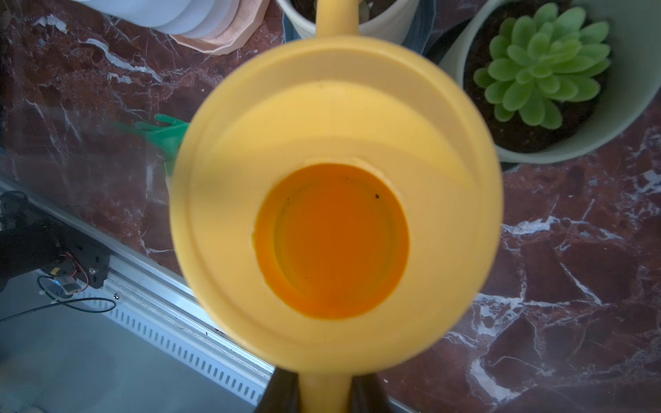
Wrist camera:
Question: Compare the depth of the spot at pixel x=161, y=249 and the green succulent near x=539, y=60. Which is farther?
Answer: the spot at pixel x=161, y=249

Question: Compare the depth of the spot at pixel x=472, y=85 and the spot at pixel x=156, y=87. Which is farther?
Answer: the spot at pixel x=156, y=87

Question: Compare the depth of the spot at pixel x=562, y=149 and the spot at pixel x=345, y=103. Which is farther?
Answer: the spot at pixel x=562, y=149

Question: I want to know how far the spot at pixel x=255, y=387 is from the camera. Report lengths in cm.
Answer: It's roughly 35.2 cm from the lens.

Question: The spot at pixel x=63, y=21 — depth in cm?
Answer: The depth is 29.3 cm.

